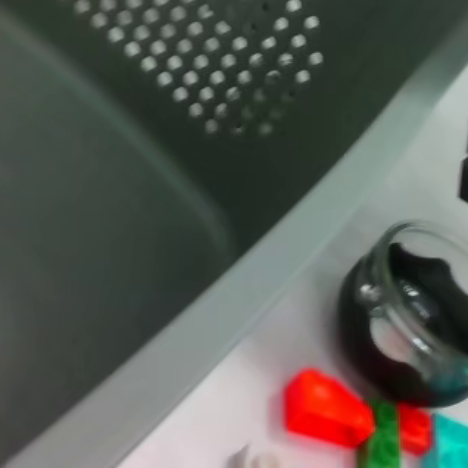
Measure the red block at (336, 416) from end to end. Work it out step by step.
Physical size: about 3.8 cm
Opposite edges: (284, 391), (370, 433)
Apparent size = sqrt((370 - 284)^2 + (433 - 391)^2) = 96 px
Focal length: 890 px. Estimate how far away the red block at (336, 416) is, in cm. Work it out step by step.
Distance = focal length * physical size / apparent size = 890 * 3.8 / 96 = 35.2 cm
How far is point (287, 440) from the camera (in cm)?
35.0
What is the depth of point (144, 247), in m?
0.372
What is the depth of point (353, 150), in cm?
22.1
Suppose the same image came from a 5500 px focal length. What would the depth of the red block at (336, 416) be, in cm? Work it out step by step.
Distance = focal length * physical size / apparent size = 5500 * 3.8 / 96 = 217.7 cm
